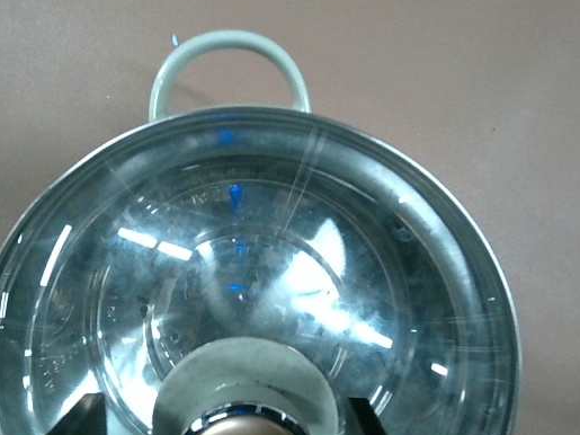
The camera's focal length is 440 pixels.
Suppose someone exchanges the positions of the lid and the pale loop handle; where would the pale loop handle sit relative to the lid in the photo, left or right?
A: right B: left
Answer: A
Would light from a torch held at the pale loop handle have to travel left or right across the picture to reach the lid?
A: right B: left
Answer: A
